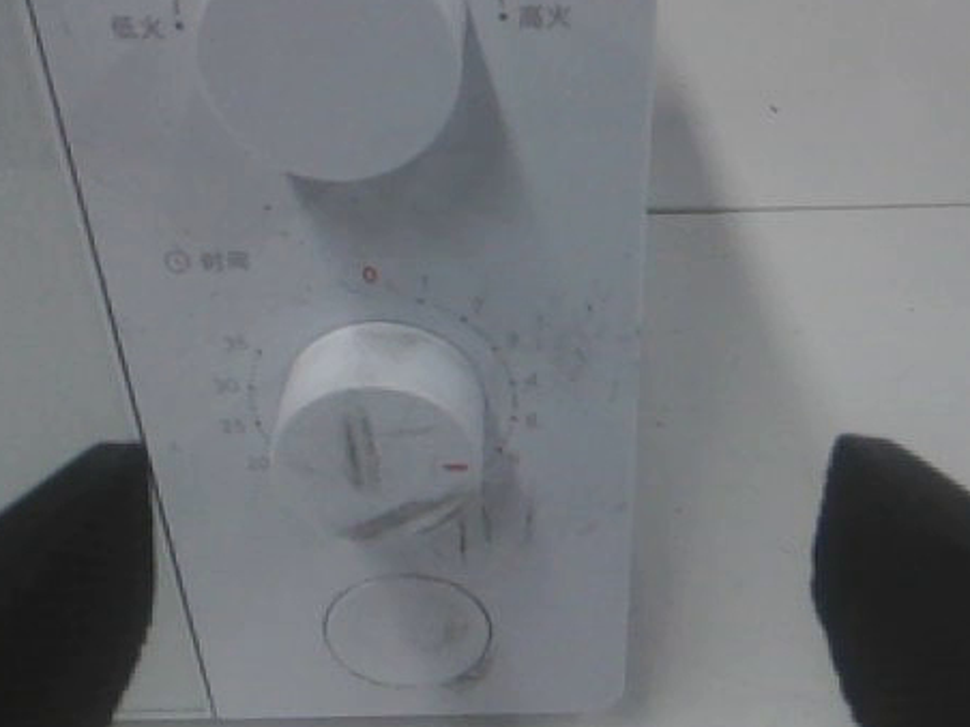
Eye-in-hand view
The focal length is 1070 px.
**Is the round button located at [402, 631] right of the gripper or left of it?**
left

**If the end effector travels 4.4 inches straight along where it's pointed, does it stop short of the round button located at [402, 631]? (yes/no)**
No

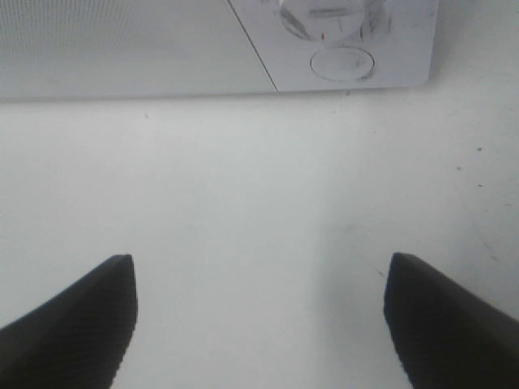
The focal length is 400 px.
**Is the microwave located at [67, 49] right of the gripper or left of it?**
left

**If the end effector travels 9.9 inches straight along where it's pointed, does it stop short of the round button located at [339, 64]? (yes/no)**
No

